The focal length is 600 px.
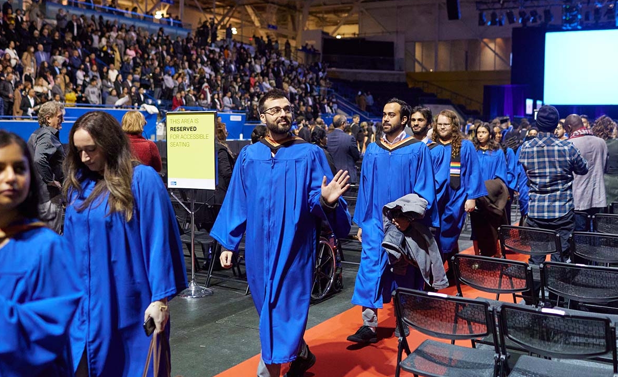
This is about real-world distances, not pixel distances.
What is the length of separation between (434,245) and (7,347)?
314cm

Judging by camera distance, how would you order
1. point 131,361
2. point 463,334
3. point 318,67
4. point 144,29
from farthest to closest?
point 318,67, point 144,29, point 463,334, point 131,361

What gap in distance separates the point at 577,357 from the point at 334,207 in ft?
4.73

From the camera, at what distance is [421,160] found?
14.5 ft

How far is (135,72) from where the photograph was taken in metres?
17.2

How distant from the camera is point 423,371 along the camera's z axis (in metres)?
2.99

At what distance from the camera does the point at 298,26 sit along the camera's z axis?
3564cm

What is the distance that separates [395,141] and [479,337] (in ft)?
6.15

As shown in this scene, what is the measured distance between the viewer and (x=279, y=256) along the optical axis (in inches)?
136

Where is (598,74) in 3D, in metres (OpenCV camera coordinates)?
(9.10, -3.58, 18.85)

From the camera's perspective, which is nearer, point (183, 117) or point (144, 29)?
point (183, 117)

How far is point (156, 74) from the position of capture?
58.4 ft

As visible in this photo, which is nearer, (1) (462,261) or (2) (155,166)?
(1) (462,261)

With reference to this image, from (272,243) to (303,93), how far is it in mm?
22472

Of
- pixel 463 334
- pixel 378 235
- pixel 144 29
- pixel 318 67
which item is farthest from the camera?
pixel 318 67

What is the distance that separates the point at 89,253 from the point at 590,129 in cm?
730

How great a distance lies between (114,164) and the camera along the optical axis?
8.13ft

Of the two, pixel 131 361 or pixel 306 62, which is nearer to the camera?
pixel 131 361

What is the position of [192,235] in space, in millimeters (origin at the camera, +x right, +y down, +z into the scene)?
(-1137, 459, 5841)

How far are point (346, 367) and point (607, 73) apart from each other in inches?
707

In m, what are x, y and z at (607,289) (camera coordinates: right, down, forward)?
(1.86, 0.63, 3.74)

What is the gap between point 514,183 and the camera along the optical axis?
8569mm

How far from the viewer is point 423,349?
330 cm
